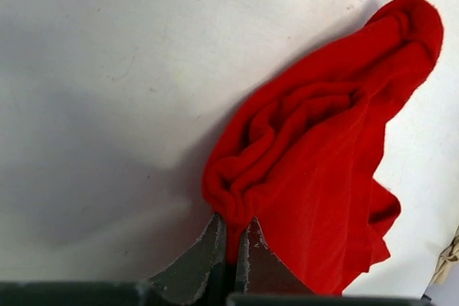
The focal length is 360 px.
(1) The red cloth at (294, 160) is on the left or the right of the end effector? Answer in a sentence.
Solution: The side of the gripper that the red cloth at (294, 160) is on is the right.
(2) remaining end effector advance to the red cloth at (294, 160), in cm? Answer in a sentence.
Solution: Only counting the approach direction, the red cloth at (294, 160) is forward of the fingertip plane by 3.7 cm.
